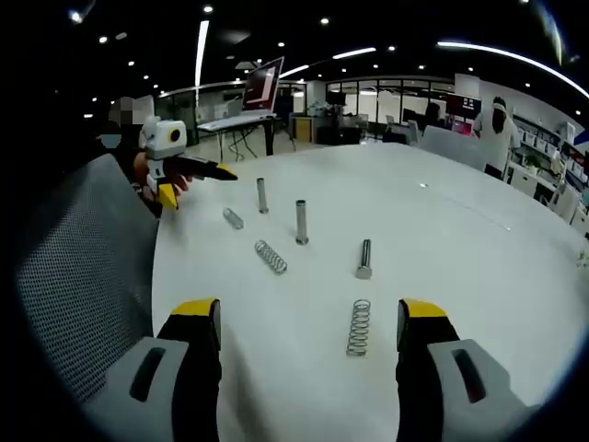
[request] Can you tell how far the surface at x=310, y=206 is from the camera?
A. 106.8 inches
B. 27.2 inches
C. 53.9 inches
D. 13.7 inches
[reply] D
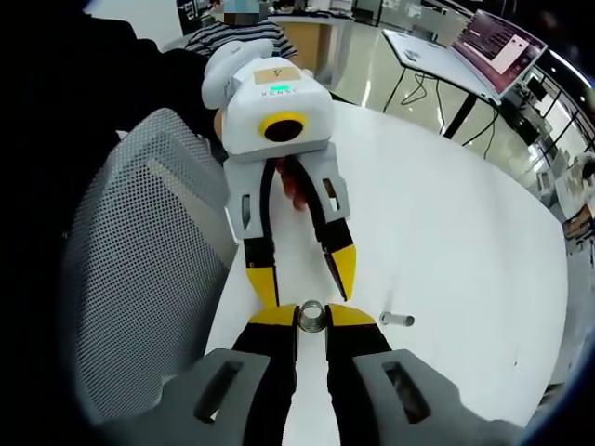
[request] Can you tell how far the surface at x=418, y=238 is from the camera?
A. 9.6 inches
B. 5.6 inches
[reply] A
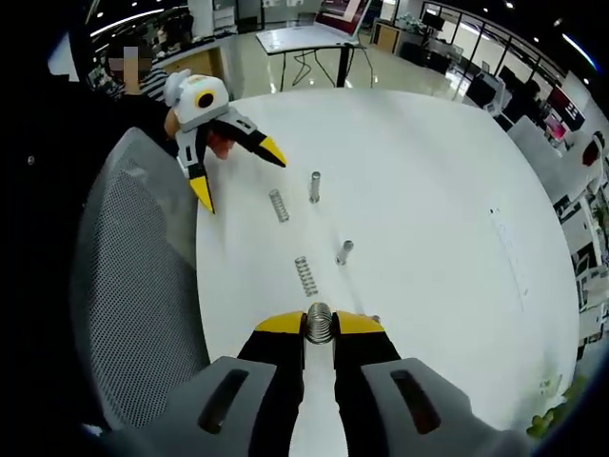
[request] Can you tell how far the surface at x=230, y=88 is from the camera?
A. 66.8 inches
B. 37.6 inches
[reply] A
